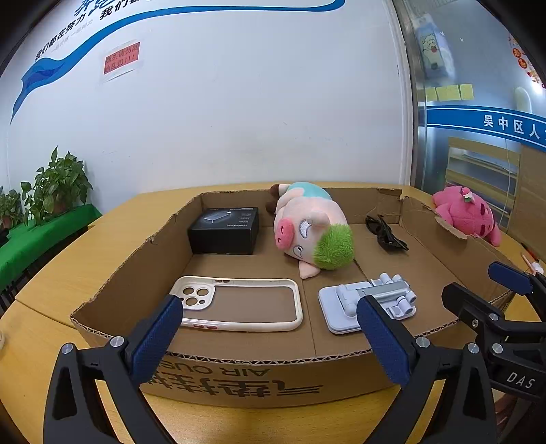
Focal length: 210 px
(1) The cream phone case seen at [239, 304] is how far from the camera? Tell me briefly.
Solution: Depth: 226 mm.
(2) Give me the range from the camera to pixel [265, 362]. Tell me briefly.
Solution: 87 mm, roughly.
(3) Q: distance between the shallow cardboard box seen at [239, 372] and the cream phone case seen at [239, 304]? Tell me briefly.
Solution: Just about 139 mm.
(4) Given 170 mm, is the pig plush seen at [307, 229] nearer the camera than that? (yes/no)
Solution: no
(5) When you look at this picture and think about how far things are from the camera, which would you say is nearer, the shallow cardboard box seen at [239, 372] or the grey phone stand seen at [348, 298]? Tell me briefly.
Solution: The shallow cardboard box is the nearer one.
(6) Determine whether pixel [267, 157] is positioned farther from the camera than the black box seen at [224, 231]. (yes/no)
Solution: yes
